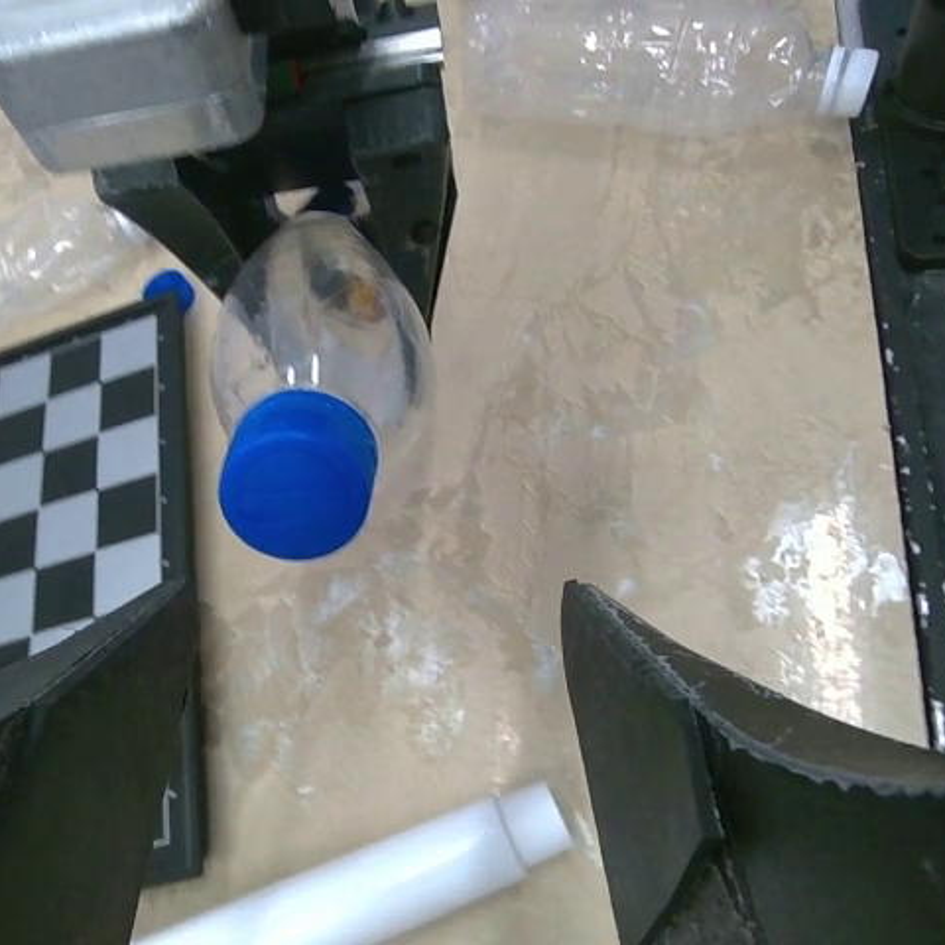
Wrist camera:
Operator: If the bottle at (670, 67) should be pushed toward the round blue plastic screw cap at (166, 280), do the fingers go on its right or left side in the camera image?
Robot: right
Operator: Cutting the photo along a vertical line between the bottle at (670, 67) and the round blue plastic screw cap at (166, 280), which half, left or right, would the round blue plastic screw cap at (166, 280) end up in?
Robot: left
Operator: Scanning this photo from top to bottom, which do you reach first, the round blue plastic screw cap at (166, 280) or the bottle at (670, 67)?
Robot: the bottle
